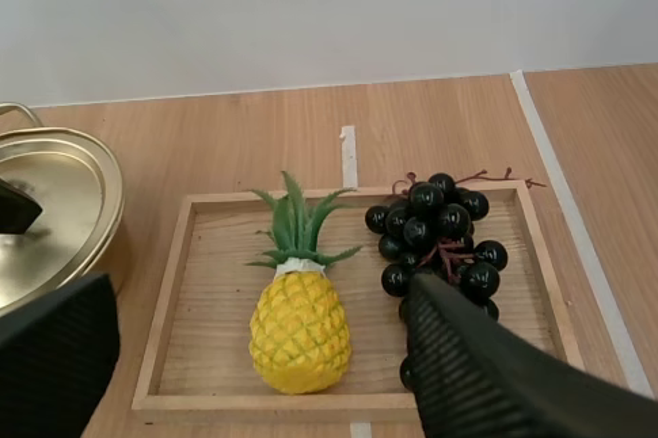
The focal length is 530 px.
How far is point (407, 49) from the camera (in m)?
0.484
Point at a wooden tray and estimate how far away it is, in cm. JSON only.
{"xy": [198, 379], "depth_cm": 32.7}
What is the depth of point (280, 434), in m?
0.307
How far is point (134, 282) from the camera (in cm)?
38.8
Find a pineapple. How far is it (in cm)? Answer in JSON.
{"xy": [300, 335], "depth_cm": 28.0}
